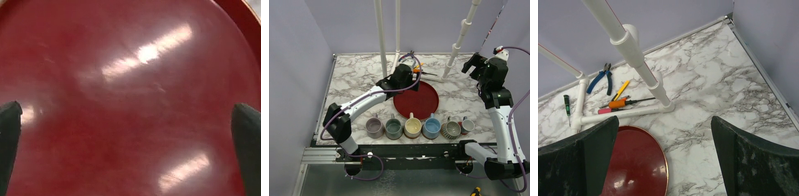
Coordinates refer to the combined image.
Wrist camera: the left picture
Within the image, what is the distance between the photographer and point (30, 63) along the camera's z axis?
330 mm

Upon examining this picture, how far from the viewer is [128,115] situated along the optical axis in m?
0.343

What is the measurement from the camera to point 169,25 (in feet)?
1.160

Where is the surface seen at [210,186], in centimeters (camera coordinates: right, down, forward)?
(7.7, 8.5, 35.2)

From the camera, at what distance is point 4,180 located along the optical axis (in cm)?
13.7

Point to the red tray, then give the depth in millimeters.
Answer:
[120,81], 343 millimeters

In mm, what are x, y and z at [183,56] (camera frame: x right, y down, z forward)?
(53, -42, 354)

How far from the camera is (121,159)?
0.340m

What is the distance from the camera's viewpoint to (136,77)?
346 mm

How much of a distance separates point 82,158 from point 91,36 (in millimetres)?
114

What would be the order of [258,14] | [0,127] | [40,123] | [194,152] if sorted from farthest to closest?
1. [258,14]
2. [194,152]
3. [40,123]
4. [0,127]

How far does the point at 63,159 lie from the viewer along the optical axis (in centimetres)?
33.2

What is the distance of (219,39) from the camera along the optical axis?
1.182ft

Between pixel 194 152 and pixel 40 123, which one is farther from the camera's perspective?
pixel 194 152

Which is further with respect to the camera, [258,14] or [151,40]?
[258,14]

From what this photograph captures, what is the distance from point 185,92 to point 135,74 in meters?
0.053

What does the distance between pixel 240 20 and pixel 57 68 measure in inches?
7.46

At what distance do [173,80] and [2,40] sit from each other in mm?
166
